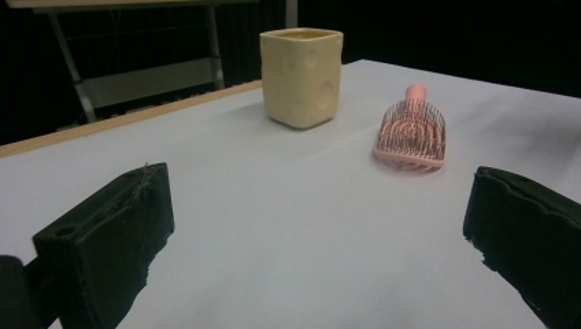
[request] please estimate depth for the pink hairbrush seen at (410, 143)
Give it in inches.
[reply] approx. 12.5 inches
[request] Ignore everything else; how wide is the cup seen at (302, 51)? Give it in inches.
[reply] approx. 3.8 inches
